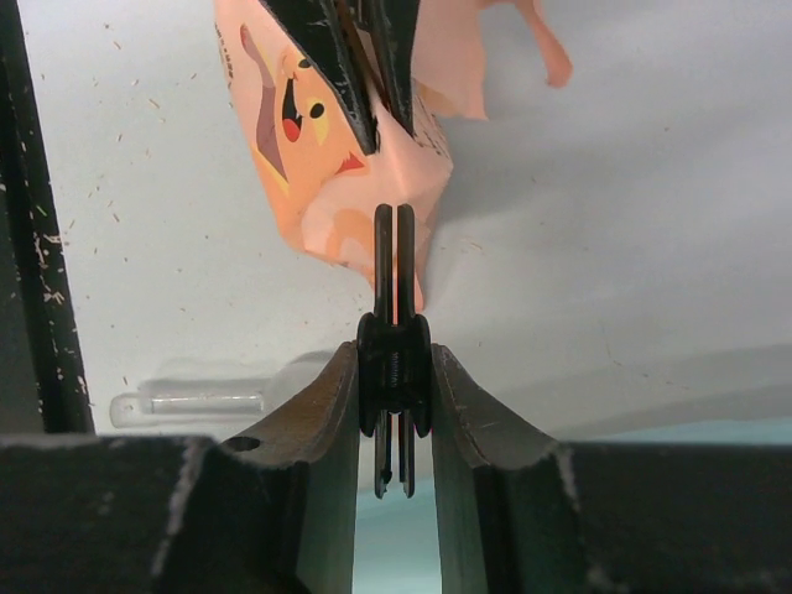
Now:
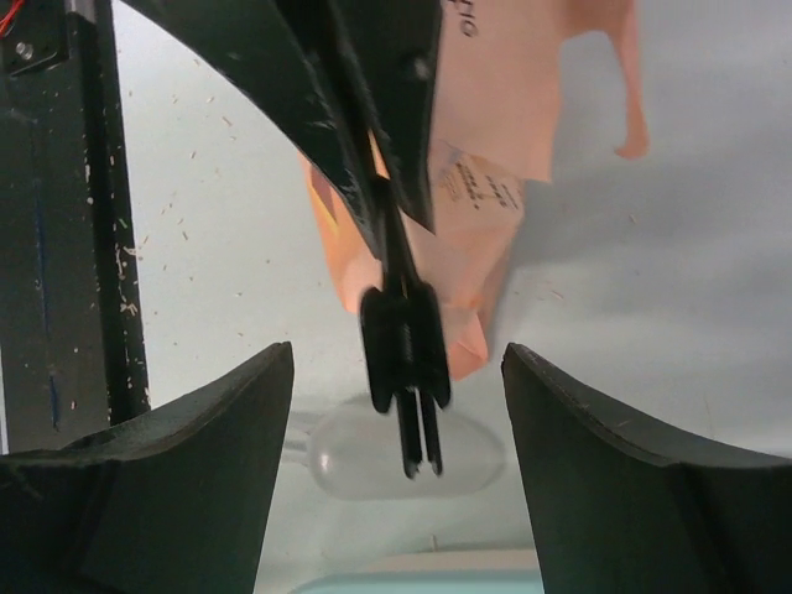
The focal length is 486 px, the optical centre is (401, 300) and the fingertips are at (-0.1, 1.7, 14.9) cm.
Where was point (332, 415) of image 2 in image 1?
[281, 375]
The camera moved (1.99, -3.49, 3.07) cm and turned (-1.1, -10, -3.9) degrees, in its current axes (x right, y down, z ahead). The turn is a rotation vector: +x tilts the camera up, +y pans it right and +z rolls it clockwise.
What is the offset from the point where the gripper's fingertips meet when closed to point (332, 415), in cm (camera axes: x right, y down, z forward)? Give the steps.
In image 1: (281, 375)
Lens distortion: small
With the camera's turn undone = (281, 375) rotated by (1.1, 10, 3.9) degrees = (364, 358)
Parallax in y = 358 - 415 = -57 px
Pixels from centre = 358 - 300 = 58 px
Depth = (focal length * move down - pixels from centre * move ahead) / parallax = (486 * (-3.49) - 58 * 3.07) / (-57) = (-1696.14 - 178.06) / (-57) = -1874.2 / (-57) = 32.9 cm
Right of the camera = (x - centre x) * depth / focal length = (332 - 401) * 32.9 / 486 = -4.7 cm
Down from the camera = (y - centre y) * depth / focal length = (415 - 300) * 32.9 / 486 = 7.8 cm
Offset = (right, down, depth) - fingertips = (-4.7, 7.8, 32.9) - (-0.1, 1.7, 14.9) = (-4.6, 6.1, 18.0) cm
If I closed now, would that point be between the fingertips? no
